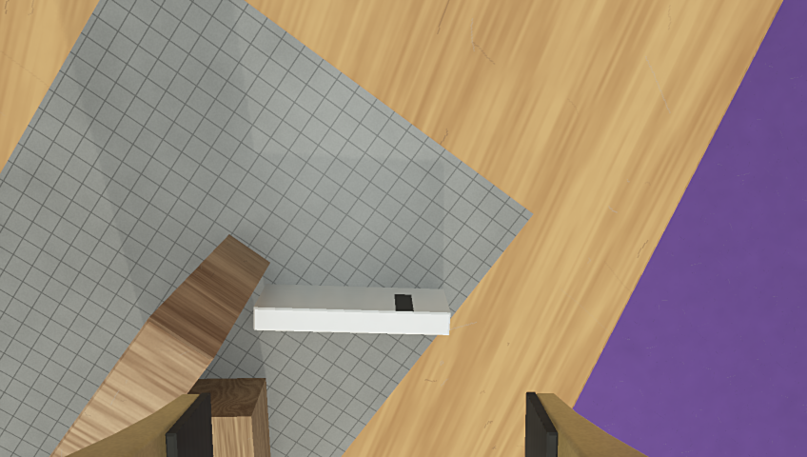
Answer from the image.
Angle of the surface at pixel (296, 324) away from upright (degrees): 90
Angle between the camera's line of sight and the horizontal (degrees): 75
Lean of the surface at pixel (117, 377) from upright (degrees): 90
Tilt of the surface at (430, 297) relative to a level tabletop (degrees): 90
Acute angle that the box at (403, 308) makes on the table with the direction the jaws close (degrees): 3
